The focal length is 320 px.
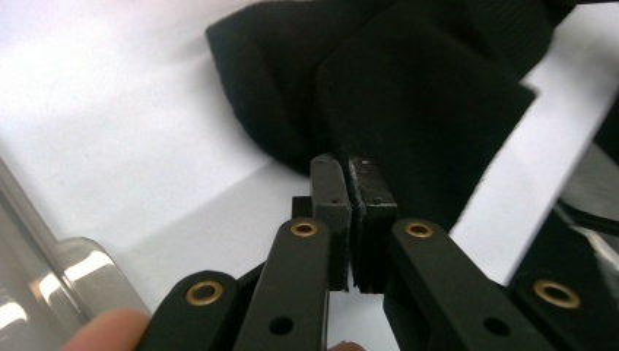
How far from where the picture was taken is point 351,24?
0.475ft

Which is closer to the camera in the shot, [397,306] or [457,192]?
[397,306]

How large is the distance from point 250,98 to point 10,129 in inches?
2.95

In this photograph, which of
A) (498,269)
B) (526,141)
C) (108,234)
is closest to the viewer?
(108,234)

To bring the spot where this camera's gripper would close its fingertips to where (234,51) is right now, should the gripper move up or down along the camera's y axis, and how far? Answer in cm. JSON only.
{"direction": "up", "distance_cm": 4.5}

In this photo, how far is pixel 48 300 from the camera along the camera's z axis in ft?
0.27

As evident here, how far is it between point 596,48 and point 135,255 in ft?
1.06

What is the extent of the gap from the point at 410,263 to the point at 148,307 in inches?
2.91

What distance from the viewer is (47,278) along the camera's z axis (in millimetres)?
83

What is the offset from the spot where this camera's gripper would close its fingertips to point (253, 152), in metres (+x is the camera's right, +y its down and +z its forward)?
(-0.030, -0.010, 0.002)

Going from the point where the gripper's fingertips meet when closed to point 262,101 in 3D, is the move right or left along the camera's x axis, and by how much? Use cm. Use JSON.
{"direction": "left", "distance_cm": 2.6}

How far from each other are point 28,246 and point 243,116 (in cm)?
7.0

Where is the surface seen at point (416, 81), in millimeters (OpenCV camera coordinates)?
(46, -41, 136)

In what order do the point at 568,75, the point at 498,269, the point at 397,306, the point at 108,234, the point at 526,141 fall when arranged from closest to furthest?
the point at 397,306 < the point at 108,234 < the point at 498,269 < the point at 526,141 < the point at 568,75

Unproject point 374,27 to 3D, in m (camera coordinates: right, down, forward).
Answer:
(0.030, -0.068, 0.144)

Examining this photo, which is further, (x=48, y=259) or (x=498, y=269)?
(x=498, y=269)

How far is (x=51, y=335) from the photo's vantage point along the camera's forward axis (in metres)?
0.08

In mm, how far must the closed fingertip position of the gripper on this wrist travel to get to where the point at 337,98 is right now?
31

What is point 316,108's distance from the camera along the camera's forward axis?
115 mm

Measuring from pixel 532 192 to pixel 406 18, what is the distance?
104 millimetres

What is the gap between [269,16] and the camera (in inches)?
4.96

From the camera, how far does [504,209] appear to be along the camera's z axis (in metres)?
0.14

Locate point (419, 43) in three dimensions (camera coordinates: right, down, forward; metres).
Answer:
(0.049, -0.059, 0.140)

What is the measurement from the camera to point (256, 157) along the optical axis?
11.3cm

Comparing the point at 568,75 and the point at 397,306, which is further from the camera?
the point at 568,75

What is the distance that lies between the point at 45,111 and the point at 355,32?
121 mm

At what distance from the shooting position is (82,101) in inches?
4.28
